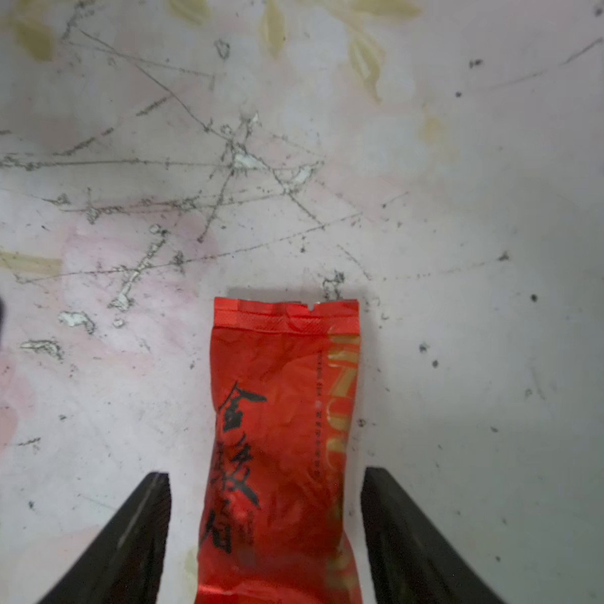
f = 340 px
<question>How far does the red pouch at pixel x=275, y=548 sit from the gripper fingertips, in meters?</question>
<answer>roughly 0.019 m</answer>
